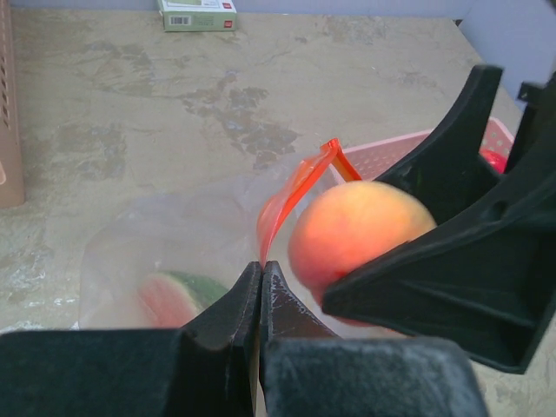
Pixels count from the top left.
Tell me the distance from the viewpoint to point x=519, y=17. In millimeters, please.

It's 667 mm away.

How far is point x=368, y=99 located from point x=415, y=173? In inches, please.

Approximately 15.7 in.

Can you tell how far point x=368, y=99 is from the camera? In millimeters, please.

553 mm or so.

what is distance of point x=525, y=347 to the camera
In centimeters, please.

It's about 12.1 cm away.

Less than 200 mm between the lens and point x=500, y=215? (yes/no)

yes

